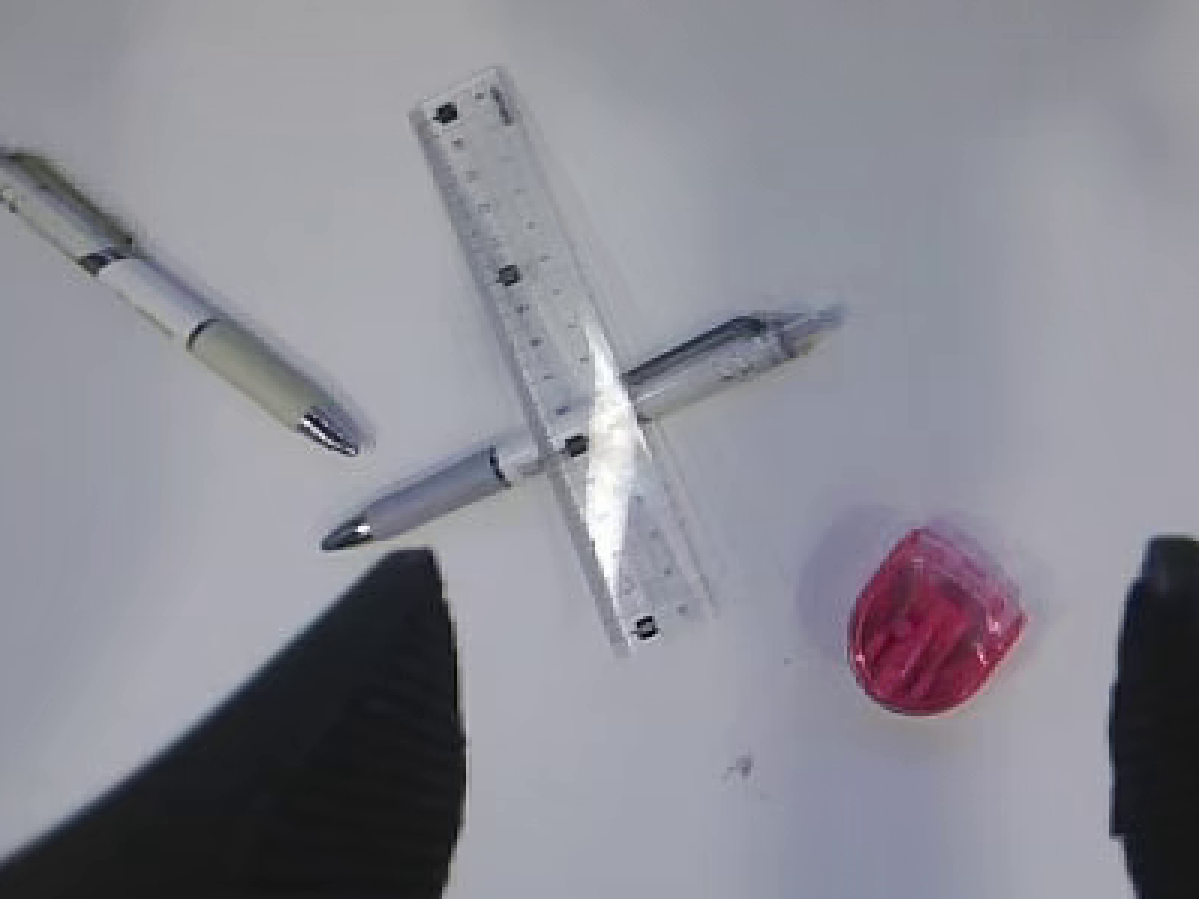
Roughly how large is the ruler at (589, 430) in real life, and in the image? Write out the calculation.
Actual size: about 15.8 cm
Edges: (459, 87), (667, 632)
Size in pixels = sqrt((667 - 459)^2 + (632 - 87)^2) = 583 px
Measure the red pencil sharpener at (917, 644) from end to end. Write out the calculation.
Actual size: about 4.4 cm
Edges: (876, 700), (982, 558)
Size in pixels = sqrt((982 - 876)^2 + (700 - 558)^2) = 177 px
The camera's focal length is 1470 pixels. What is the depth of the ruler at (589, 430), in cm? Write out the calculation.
Depth = focal length * actual size / size in pixels = 1470 * 15.8 / 583 = 39.8 cm
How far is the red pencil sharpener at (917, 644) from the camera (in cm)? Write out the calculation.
Depth = focal length * actual size / size in pixels = 1470 * 4.4 / 177 = 36.5 cm
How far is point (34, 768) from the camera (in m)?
0.417
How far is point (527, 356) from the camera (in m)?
0.396
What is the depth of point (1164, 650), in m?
0.104
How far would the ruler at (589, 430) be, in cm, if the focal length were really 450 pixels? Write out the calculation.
Depth = focal length * actual size / size in pixels = 450 * 15.8 / 583 = 12.2 cm
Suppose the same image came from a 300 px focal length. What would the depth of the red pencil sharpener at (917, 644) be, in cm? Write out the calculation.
Depth = focal length * actual size / size in pixels = 300 * 4.4 / 177 = 7.5 cm
